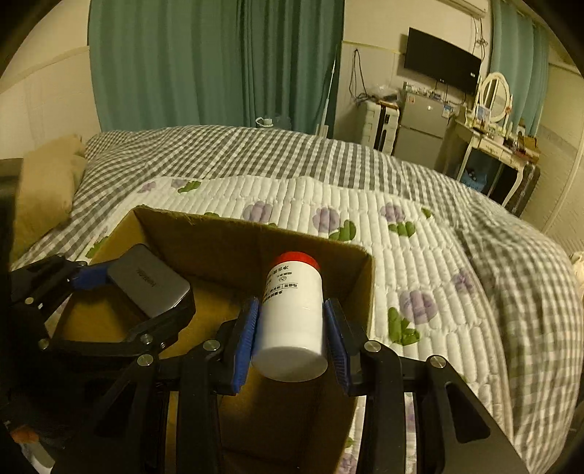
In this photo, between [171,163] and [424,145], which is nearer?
[171,163]

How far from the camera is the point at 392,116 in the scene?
1.367 meters

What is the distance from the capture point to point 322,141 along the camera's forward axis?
472 mm

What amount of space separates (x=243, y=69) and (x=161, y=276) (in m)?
2.329

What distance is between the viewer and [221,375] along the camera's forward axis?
6.2cm

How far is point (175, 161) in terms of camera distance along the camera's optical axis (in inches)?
16.36

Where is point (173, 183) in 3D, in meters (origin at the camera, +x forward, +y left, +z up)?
(0.370, 0.221, 0.114)

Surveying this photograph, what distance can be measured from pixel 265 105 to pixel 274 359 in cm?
237.7

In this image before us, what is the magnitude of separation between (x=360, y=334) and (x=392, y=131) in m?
1.805

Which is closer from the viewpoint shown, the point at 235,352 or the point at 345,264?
the point at 235,352

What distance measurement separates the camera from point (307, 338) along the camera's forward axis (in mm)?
89

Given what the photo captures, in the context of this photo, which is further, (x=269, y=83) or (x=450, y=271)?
(x=269, y=83)

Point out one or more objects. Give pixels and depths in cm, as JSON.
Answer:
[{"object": "white bottle", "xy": [292, 313], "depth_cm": 9.9}, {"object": "bed", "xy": [401, 226], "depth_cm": 30.3}, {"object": "cardboard box", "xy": [233, 237], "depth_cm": 17.7}]

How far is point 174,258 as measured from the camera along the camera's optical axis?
0.733 feet

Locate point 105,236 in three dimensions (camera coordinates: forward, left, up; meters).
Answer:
(0.256, 0.285, 0.012)

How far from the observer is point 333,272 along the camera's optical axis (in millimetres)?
176

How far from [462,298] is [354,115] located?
6.781ft

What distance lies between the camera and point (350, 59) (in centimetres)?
143.3
